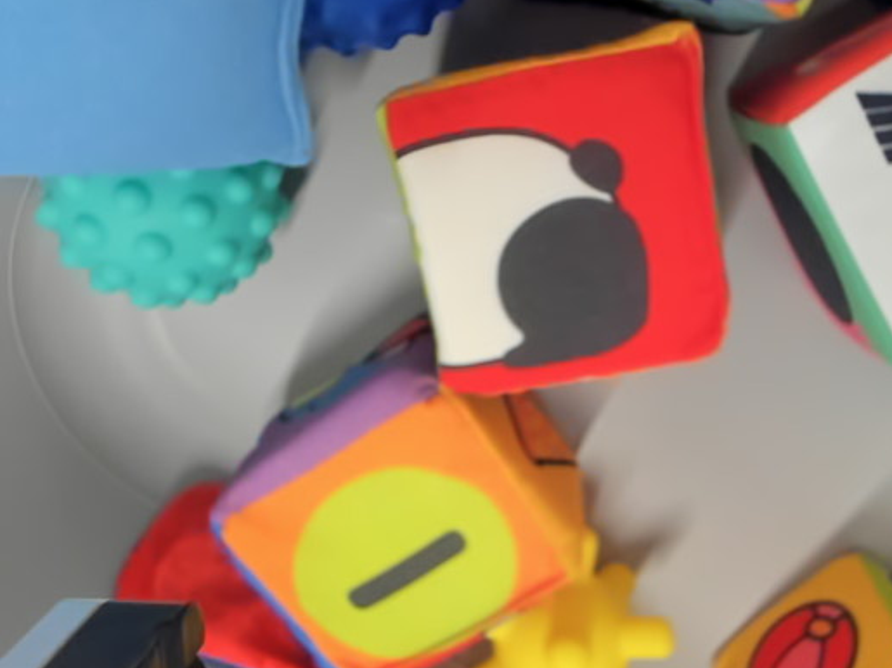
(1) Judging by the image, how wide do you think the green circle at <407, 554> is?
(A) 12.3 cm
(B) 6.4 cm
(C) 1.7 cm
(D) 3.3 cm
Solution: (B)
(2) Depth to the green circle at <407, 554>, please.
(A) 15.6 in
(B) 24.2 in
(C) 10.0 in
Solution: (C)
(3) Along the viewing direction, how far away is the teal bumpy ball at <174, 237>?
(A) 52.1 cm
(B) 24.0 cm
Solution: (B)
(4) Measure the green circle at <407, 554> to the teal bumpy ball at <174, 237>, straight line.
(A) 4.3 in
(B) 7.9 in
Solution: (A)
